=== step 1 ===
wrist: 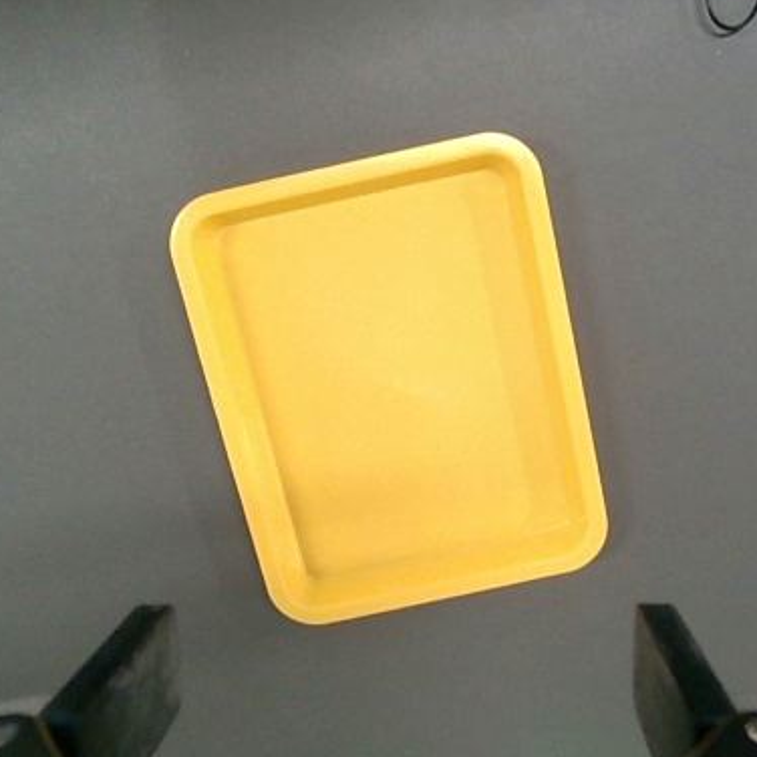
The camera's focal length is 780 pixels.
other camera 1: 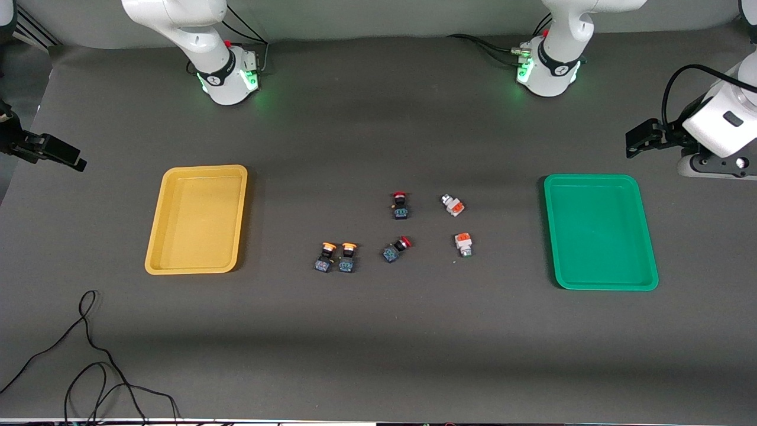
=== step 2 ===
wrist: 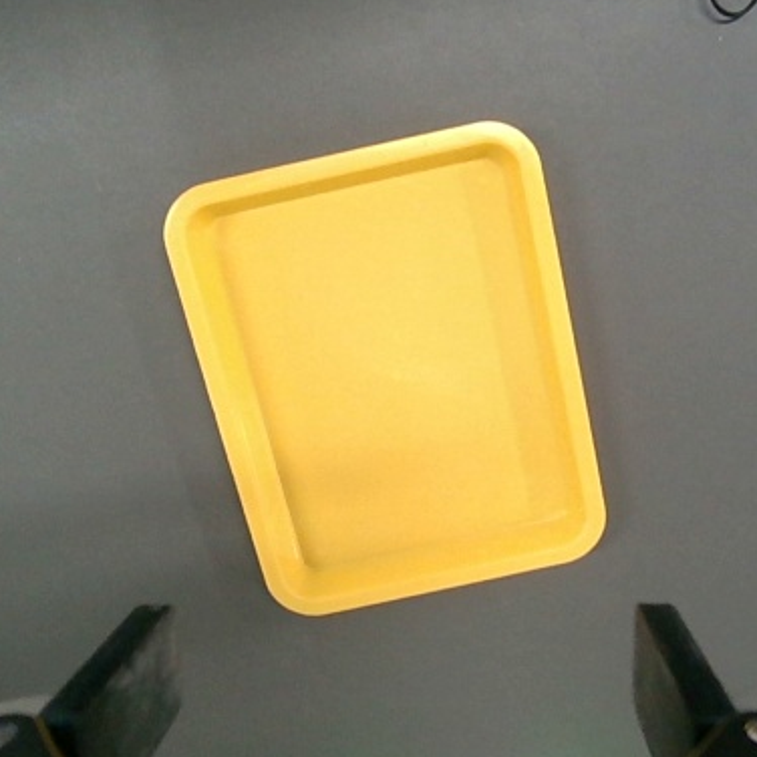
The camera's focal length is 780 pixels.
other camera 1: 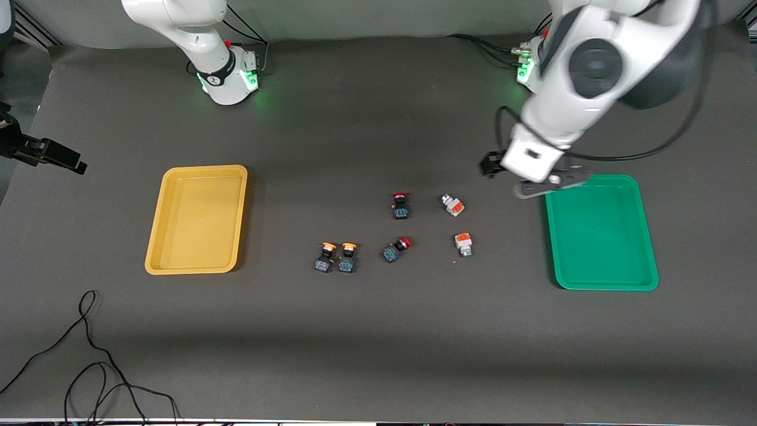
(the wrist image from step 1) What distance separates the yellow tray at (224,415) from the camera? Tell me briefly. Its depth is about 57.0cm.
